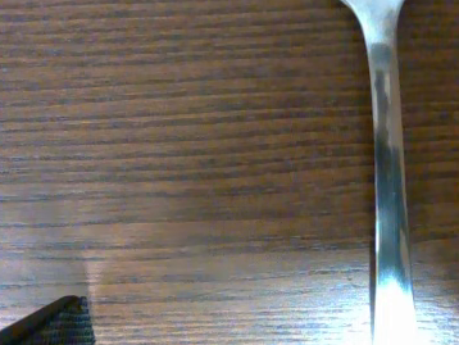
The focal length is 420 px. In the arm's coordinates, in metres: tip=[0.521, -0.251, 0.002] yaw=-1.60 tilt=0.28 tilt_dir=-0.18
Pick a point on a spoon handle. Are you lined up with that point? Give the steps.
Spoon handle: pixel (394, 308)
Spot straight below the gripper: (284, 305)
Offset right in the picture ~ 0.027 m
Offset up in the picture ~ 0.000 m
Picture right, in the arm's axes = (cos(yaw), sin(yaw)) = (cos(-1.60), sin(-1.60)) = (-0.029, -1.000)
Picture up, in the arm's axes = (-sin(yaw), cos(yaw)) = (1.000, -0.029)
Move = offset right * picture right + offset up * picture up = 0.027 * (-0.029, -1.000) + 0.000 * (1.000, -0.029) = (-0.001, -0.027) m
Target = tip + move = (0.521, -0.251) + (-0.001, -0.027) = (0.520, -0.278) m
Length of the move = sqrt((-0.001)**2 + (-0.027)**2) = 0.027 m
Lined up (within 0.02 m)? 0.027 >= 0.02, so no
